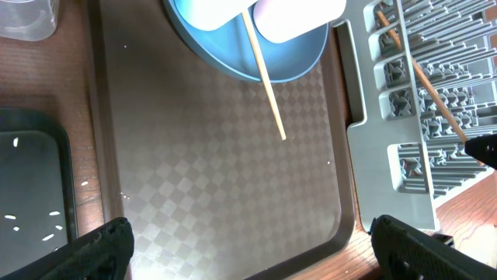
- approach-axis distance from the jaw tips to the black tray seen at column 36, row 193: 3.1 in
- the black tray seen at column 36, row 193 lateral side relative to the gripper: Left
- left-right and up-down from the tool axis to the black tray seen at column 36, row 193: 6.2 in left and 1.8 in down
